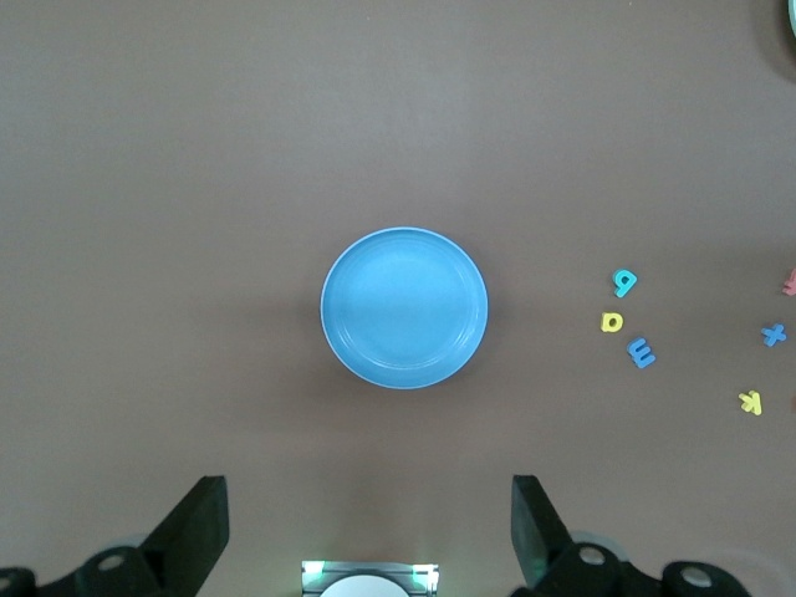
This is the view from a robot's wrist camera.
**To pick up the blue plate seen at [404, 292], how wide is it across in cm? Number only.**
19.6

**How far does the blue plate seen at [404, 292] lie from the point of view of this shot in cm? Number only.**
58.7

